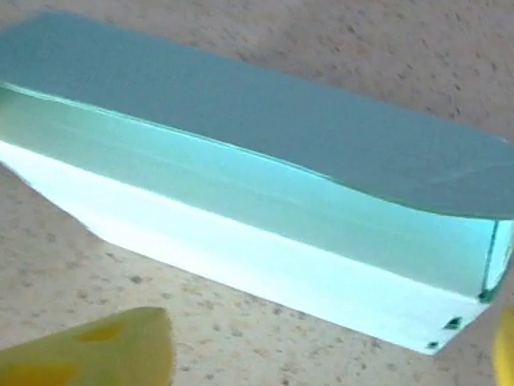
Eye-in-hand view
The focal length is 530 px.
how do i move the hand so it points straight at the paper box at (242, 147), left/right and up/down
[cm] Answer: 2.0 cm left, 1.6 cm up
